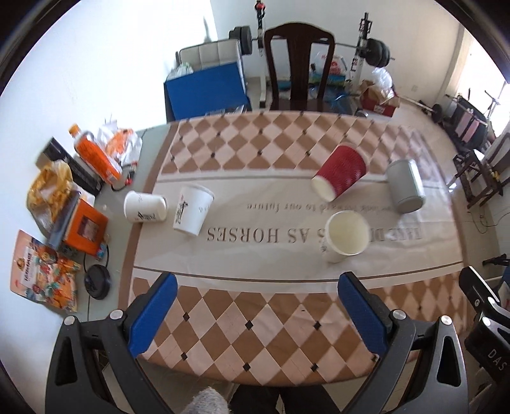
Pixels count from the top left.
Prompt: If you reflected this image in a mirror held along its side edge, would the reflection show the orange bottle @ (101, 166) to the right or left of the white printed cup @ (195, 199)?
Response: right

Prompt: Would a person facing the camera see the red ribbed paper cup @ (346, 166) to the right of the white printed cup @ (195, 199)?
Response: no

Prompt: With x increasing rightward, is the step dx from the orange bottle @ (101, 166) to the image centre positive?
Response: yes

